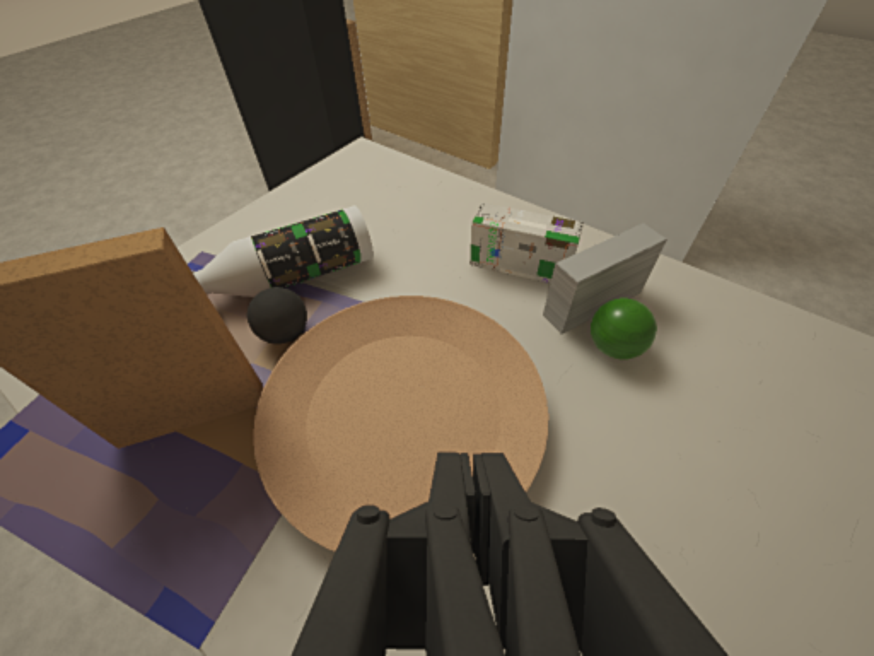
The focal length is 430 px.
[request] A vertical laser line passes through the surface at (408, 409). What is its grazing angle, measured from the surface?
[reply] 90°
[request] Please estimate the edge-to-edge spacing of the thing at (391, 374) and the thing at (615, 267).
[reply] 5.7 centimetres
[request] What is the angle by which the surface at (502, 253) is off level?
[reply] 90°
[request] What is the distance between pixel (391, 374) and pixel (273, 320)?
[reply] 12.2 centimetres
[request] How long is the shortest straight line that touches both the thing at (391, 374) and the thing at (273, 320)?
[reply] 0.8 centimetres
